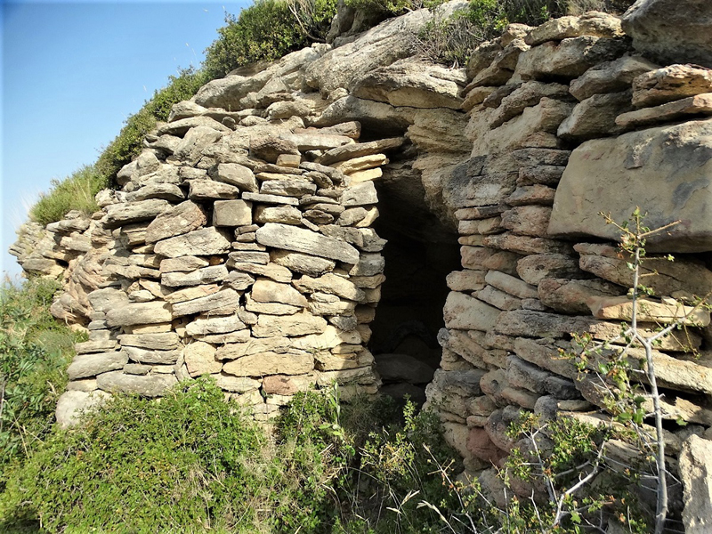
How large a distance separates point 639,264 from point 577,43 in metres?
2.16

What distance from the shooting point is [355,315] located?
564 cm

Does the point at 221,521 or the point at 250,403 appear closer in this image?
the point at 221,521

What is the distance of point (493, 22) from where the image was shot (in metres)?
5.46

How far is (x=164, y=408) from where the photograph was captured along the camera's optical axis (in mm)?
4375

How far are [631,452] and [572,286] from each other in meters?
1.22

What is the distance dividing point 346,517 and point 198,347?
7.67ft

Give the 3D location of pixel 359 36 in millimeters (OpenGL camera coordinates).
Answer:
(49, 3666, -6961)

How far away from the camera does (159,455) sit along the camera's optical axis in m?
4.06

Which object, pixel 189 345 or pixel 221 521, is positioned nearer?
pixel 221 521

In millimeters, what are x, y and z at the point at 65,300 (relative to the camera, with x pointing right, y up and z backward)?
(-4952, -569, -7473)

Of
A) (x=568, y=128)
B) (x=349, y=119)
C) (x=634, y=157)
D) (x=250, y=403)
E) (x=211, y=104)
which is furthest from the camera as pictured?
(x=211, y=104)

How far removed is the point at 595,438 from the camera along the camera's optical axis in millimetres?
2709

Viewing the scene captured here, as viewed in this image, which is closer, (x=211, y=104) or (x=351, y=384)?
(x=351, y=384)

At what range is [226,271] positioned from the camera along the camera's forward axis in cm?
506

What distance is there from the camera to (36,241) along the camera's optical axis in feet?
31.2

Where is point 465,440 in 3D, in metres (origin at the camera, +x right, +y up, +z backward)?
(1.02, -1.63, -4.10)

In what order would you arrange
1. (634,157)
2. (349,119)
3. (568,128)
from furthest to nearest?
(349,119) > (568,128) > (634,157)

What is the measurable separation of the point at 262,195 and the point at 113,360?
2.46 meters

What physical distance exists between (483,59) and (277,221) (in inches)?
119

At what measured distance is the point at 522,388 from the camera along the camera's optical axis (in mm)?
3500

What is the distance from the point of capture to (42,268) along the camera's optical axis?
343 inches

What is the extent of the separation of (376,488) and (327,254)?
8.49 feet
